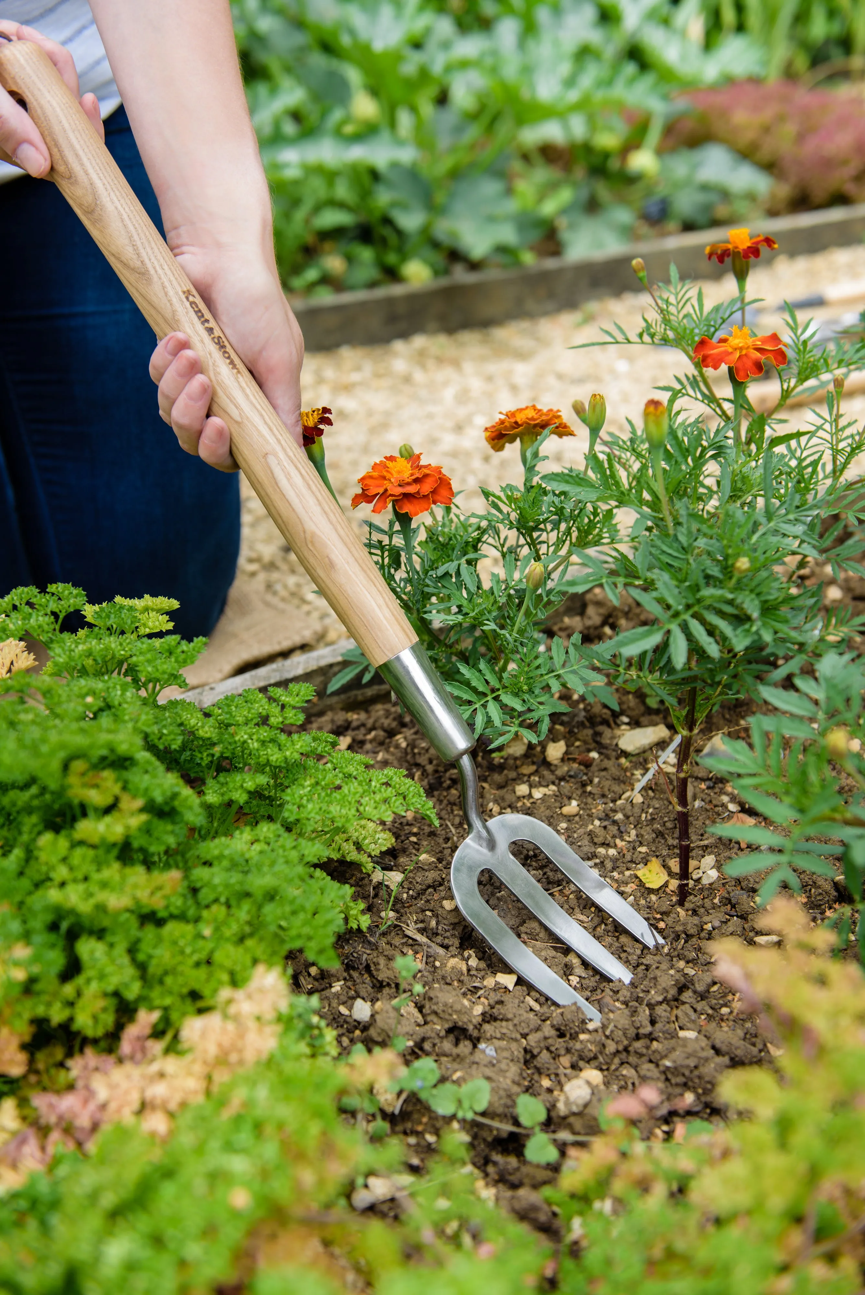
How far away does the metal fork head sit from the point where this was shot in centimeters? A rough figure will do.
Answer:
Looks like 67 centimeters.
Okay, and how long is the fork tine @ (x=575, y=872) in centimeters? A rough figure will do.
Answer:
That's around 10 centimeters.
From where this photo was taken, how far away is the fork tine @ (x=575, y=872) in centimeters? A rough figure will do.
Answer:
Estimated at 68 centimeters.
